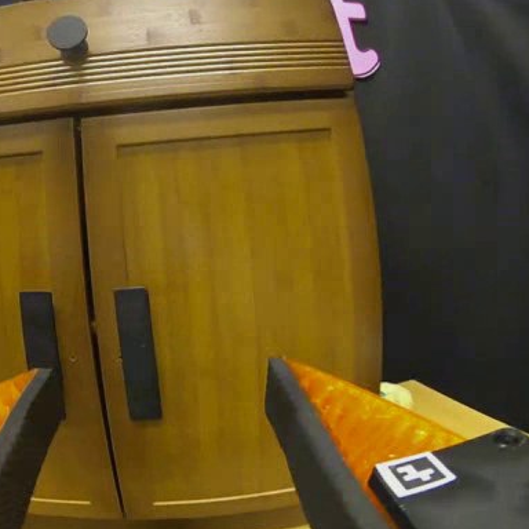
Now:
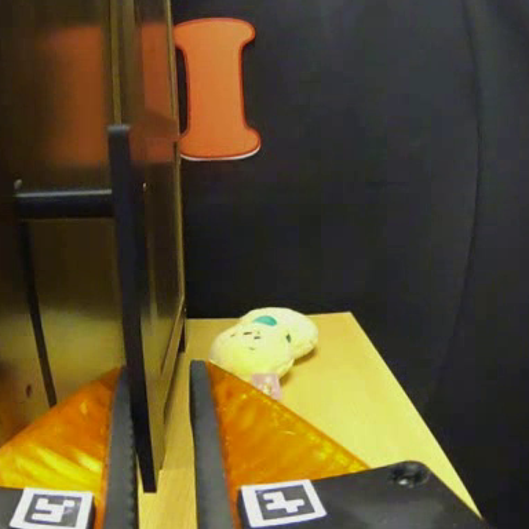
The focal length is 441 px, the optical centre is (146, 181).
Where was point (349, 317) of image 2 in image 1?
[419, 384]
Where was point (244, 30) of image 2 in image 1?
hidden
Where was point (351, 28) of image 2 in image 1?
[400, 138]
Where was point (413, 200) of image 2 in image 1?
[459, 279]
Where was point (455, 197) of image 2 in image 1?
[490, 271]
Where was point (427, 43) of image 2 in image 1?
[458, 144]
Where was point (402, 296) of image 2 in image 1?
[457, 361]
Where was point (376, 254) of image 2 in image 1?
[434, 329]
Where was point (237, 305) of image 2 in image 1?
hidden
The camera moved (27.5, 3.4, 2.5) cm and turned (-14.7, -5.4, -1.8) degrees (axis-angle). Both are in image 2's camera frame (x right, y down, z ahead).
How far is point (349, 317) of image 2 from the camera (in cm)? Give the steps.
Same point in image 1: (419, 384)
Lens distortion: too large to triangulate
Estimated depth ≈ 84.1 cm
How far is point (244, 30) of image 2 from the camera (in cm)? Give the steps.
Same point in image 1: hidden, so can't triangulate
Estimated depth ≈ 81.9 cm
